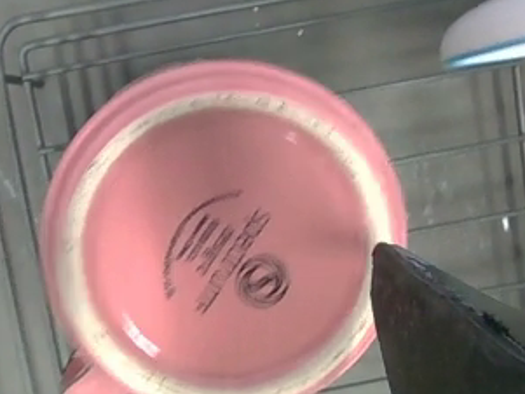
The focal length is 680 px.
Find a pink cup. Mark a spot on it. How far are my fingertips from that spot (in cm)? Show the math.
Where the fingertips would meet: at (170, 263), depth ≈ 14.9 cm
Pink cup: at (220, 204), depth ≈ 15.5 cm
Forward = object depth - fingertip depth = 15.5 - 14.9 = 0.6 cm
Right of the fingertips ≈ 1.1 cm
Down from the fingertips ≈ -1.2 cm
Total distance = √(forward² + right² + down²) = √(0.6² + 1.1² + (-1.2)²) = 1.7 cm
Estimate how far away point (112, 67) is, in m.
0.287
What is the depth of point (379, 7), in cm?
28.4
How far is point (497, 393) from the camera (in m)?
0.089
